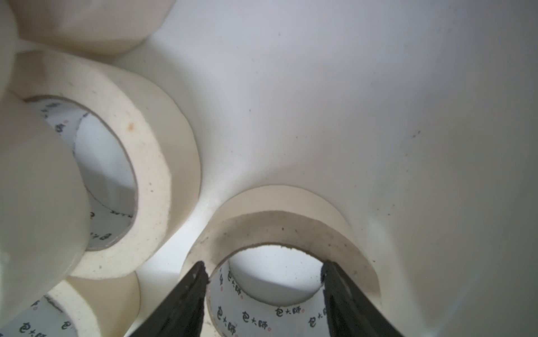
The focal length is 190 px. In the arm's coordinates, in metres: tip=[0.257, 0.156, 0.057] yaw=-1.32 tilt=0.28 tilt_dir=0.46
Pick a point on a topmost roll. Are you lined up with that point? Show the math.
Topmost roll: at (103, 27)
Spot straight below the gripper: (270, 228)
Offset right in the picture ≈ -0.085 m
Offset up in the picture ≈ 0.114 m
Picture right, in the arm's axes = (cos(yaw), sin(yaw)) = (cos(-1.32), sin(-1.32)) = (0.248, -0.969)
Picture up, in the arm's axes = (-sin(yaw), cos(yaw)) = (0.969, 0.248)
Move = offset right × picture right + offset up × picture up = -0.085 × (0.248, -0.969) + 0.114 × (0.969, 0.248) = (0.089, 0.111) m
New position = tip + move = (0.257, 0.156) + (0.089, 0.111) = (0.346, 0.267) m
Distance to move = √(0.089² + 0.111²) = 0.142 m
Lined up (within 0.02 m)? 0.142 ≥ 0.02, so no
